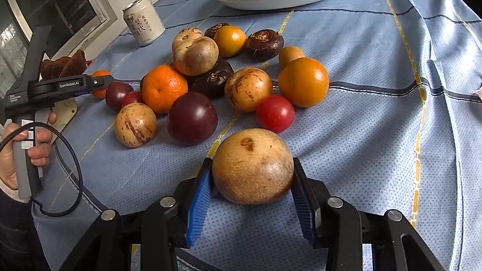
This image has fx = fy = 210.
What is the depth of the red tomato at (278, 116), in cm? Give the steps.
True span ≈ 2.7 cm
Endpoints: (260, 102), (290, 125)
Span in pixels = √((290 - 260)² + (125 - 102)²) = 38 px
Depth = focal length × true span / span in pixels = 210 × 2.7 / 38 = 14.9 cm
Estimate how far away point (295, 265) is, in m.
0.082
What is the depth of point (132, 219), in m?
0.067
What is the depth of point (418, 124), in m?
0.112
